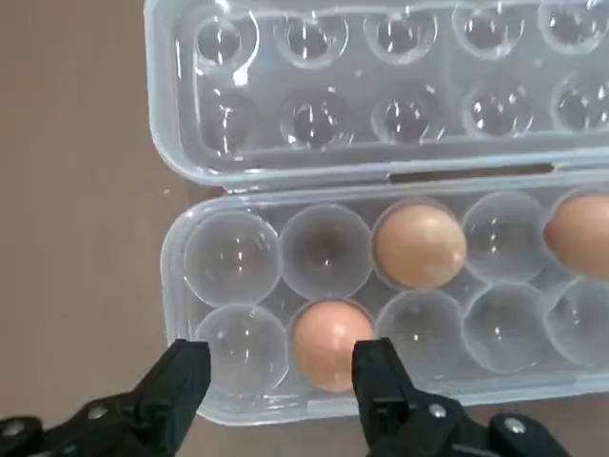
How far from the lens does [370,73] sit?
0.626 ft

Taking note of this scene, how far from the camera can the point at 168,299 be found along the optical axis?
0.172 m

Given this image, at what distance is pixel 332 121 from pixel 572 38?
0.137m

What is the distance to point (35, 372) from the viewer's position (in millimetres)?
206

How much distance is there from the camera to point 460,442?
82 millimetres

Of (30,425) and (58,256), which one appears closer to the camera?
(30,425)

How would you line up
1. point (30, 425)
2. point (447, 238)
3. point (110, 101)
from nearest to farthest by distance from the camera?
point (30, 425)
point (447, 238)
point (110, 101)

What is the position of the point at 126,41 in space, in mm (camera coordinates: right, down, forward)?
(-97, -102, 194)

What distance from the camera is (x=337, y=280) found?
194 mm

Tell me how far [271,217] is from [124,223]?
0.277 ft

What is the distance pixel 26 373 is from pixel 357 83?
242 mm

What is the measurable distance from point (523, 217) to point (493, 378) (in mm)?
86

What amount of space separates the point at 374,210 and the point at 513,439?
0.400 ft

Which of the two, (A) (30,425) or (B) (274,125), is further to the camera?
(B) (274,125)

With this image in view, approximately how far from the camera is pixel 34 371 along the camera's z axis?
0.674ft

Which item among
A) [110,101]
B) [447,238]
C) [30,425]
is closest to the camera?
[30,425]

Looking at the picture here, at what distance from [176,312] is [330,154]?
109 millimetres

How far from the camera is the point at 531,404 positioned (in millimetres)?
226

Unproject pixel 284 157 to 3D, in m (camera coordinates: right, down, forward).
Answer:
(-0.012, -0.038, 0.188)

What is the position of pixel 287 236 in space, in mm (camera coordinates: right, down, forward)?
(-10, 2, 191)

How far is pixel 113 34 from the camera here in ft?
0.635

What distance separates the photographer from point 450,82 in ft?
0.631
